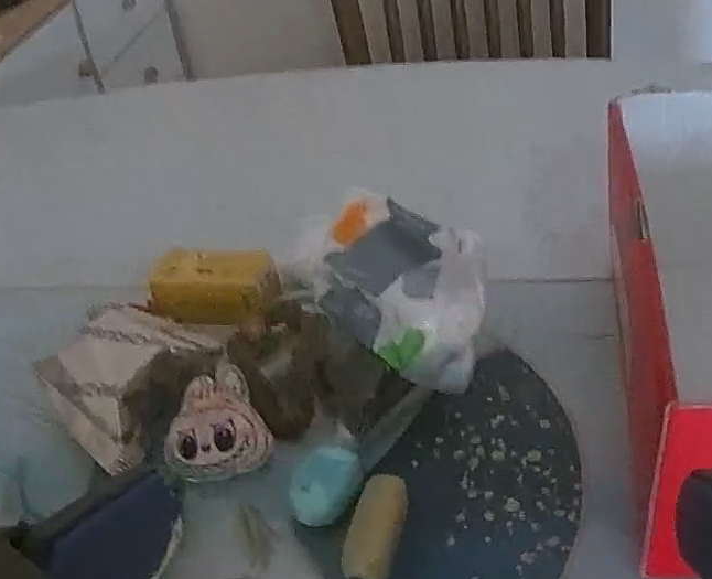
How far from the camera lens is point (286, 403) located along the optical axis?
1.334 feet

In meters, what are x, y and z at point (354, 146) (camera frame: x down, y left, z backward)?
(-0.110, 0.002, -0.625)

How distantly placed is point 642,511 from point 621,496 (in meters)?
0.030

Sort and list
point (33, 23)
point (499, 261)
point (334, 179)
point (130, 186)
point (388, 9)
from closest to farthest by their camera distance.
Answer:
point (499, 261), point (334, 179), point (130, 186), point (33, 23), point (388, 9)

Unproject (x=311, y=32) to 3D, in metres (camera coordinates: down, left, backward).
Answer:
(-0.461, 0.085, -1.430)

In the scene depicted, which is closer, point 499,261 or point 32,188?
point 499,261

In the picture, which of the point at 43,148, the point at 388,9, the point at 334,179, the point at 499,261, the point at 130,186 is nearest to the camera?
the point at 499,261

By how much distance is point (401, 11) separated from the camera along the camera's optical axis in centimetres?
131.0

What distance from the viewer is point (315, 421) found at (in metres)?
0.412

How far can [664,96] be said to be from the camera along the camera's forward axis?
0.387 metres

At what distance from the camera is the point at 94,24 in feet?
3.864

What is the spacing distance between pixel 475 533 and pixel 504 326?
0.440 feet

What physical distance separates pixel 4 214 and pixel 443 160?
0.372m

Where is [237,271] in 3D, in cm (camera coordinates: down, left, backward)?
(-1.0, 6.9, -47.4)

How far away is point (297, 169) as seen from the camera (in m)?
0.613

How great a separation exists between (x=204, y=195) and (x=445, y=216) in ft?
0.629

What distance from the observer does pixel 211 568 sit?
0.355 meters

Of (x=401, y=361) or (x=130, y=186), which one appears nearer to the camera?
(x=401, y=361)

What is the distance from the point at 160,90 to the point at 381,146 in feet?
0.926

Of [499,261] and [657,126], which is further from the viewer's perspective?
[499,261]

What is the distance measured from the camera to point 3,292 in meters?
0.564

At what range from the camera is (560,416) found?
1.271 ft

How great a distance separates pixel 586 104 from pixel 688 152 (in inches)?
8.88
